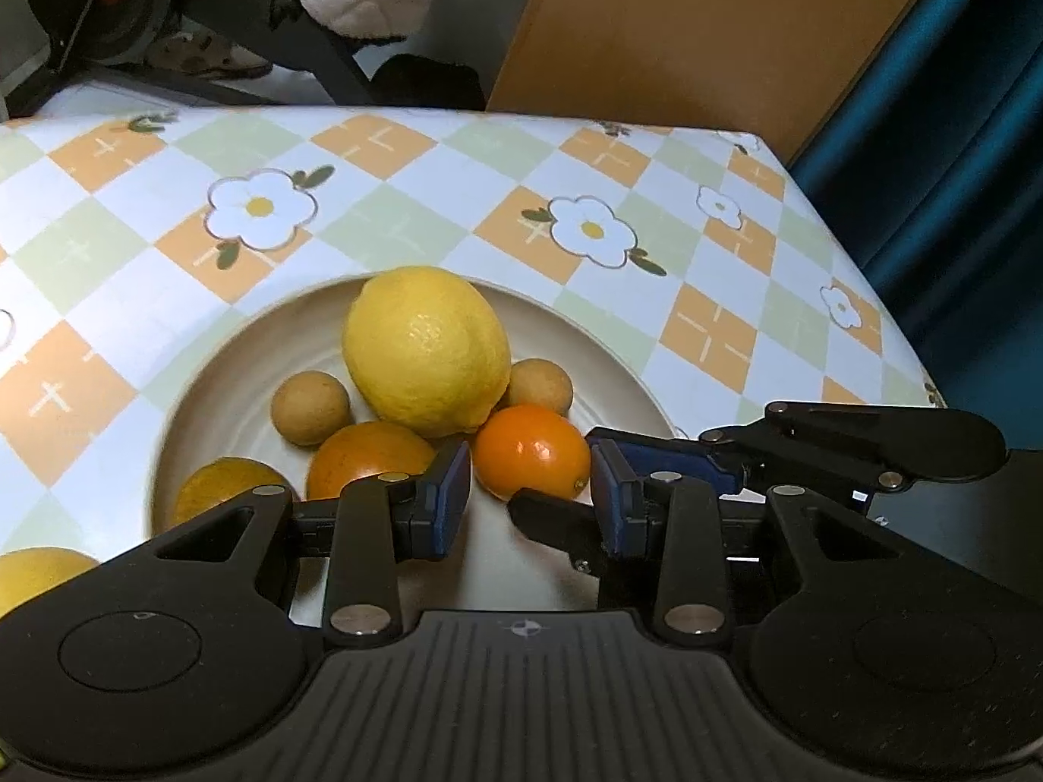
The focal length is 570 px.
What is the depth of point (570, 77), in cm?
50.6
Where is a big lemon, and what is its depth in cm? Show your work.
Location: (424, 344)
Endpoints: (347, 317), (506, 383)
Apparent size = √((506 − 347)² + (383 − 317)²) = 172 px
Actual size ≈ 5.8 cm
Distance = focal length × actual size ÷ apparent size = 570 × 5.8 ÷ 172 = 19.2 cm
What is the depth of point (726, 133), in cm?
48.8
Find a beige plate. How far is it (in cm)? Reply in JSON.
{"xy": [222, 416], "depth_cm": 17.5}
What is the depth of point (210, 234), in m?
0.231
